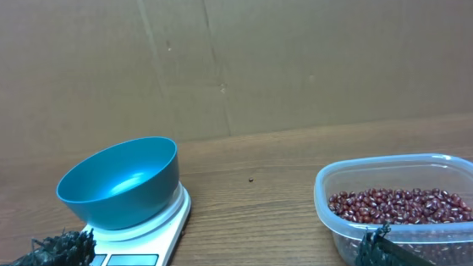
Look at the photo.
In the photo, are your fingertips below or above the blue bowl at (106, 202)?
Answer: In the photo, the fingertips are below the blue bowl at (106, 202).
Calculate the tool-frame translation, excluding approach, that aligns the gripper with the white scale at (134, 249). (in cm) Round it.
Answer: Go 12 cm left and 19 cm down.
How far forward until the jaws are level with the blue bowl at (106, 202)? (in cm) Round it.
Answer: 18 cm forward.
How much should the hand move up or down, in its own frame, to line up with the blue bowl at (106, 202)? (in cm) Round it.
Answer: It's 12 cm down in the gripper's frame.
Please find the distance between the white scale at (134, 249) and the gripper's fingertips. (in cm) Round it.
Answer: Something like 29 cm.
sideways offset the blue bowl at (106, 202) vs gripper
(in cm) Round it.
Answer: 14 cm left, roughly.
